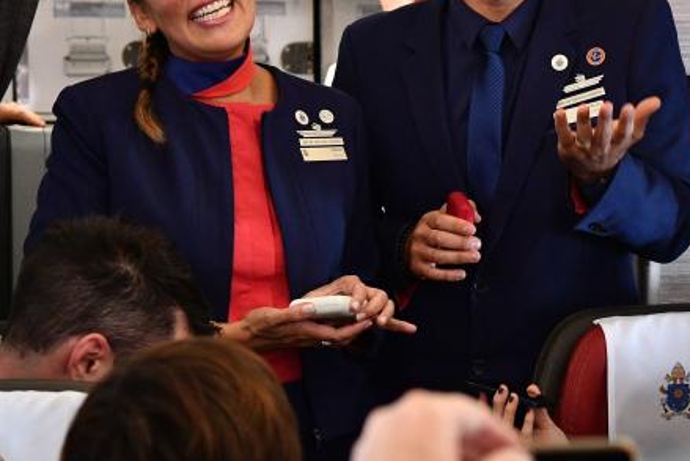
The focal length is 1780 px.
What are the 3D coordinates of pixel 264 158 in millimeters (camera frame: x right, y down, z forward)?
(-160, -145, 3587)

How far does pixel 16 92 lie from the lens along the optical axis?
7.64 metres

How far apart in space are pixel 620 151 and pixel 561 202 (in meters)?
0.48

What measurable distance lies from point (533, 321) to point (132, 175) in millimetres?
1104

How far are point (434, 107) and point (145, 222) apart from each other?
2.86 feet

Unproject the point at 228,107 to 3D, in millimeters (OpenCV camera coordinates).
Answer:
(-238, -251, 3665)

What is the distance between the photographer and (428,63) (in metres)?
4.17

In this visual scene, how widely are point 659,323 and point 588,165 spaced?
0.58m

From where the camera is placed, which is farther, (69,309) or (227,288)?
(227,288)

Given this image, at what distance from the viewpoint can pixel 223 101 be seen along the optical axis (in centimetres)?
369

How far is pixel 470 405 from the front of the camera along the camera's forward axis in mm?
1461

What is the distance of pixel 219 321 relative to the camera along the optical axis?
11.5 ft

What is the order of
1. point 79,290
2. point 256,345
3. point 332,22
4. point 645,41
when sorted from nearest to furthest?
1. point 79,290
2. point 256,345
3. point 645,41
4. point 332,22

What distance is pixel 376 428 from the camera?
1.44 m

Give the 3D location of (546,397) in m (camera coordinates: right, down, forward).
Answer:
(0.45, 0.38, 4.00)

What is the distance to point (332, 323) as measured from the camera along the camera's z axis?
3273 mm

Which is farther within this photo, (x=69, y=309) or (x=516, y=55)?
(x=516, y=55)

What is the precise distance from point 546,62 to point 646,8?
0.93 ft

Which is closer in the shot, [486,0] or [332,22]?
[486,0]

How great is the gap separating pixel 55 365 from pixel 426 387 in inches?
57.1

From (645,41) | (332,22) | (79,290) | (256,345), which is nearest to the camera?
(79,290)

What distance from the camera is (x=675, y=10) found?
5114mm

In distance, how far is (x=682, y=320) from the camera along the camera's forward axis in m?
4.18
